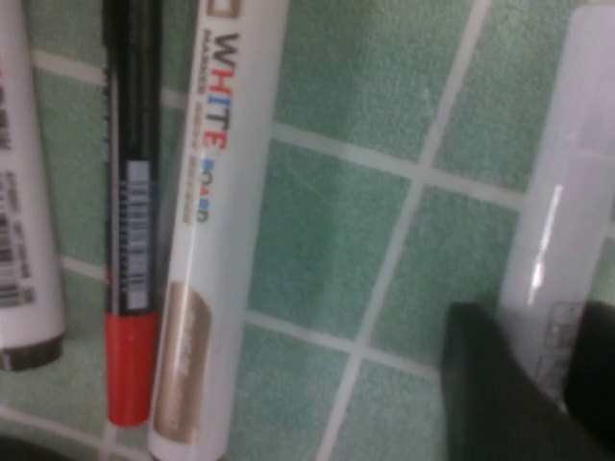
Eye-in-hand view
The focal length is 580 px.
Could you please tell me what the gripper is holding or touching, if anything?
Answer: A whitish, pen-like object
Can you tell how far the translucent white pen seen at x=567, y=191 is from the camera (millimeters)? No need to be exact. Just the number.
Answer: 114
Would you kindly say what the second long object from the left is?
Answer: A black-and-red pen
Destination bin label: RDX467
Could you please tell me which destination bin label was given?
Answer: The destination bin label is RDX467.
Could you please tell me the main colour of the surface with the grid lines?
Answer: The surface is mainly green.
